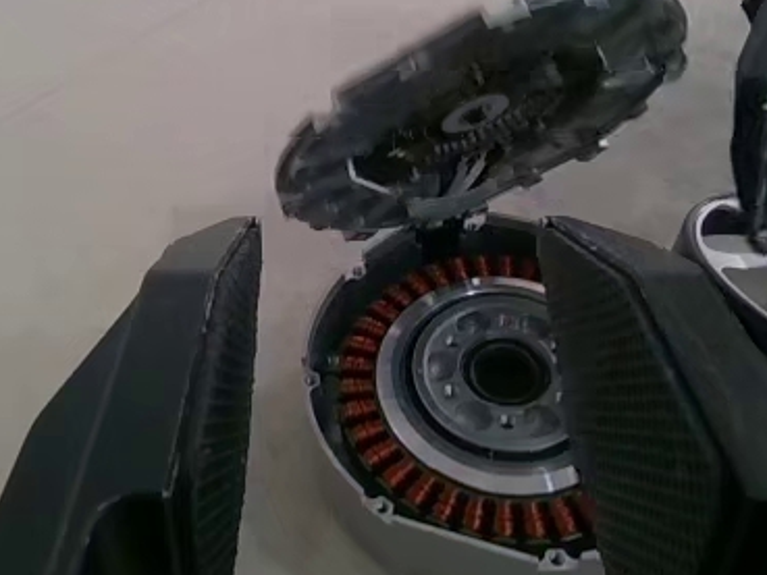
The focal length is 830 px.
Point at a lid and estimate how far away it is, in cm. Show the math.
Location: (518, 92)
Edge pixels: (281, 201), (684, 13)
Apparent size = sqrt((684 - 281)**2 + (201 - 13)**2) = 445 px
Real size ~ 8.0 cm
Depth = focal length * real size / apparent size = 830 * 8.0 / 445 = 14.9 cm
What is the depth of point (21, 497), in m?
0.063
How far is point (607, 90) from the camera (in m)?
0.148
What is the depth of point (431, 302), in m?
0.197
